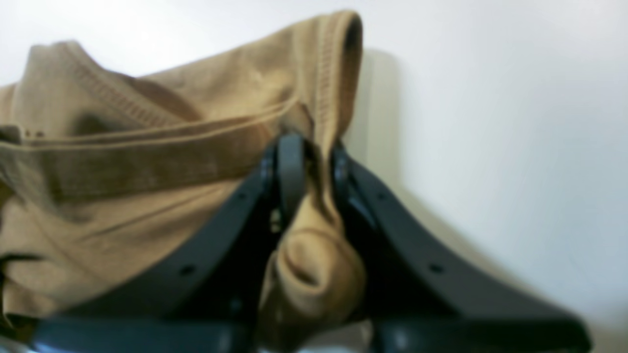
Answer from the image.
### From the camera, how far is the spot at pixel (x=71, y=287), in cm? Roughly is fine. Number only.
12

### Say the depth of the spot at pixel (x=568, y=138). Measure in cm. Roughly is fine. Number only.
11

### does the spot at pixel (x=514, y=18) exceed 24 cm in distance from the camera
No

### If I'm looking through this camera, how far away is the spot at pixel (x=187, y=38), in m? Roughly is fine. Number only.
0.12

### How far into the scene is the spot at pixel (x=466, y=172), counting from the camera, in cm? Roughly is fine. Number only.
11

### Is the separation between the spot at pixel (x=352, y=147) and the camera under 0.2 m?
Yes

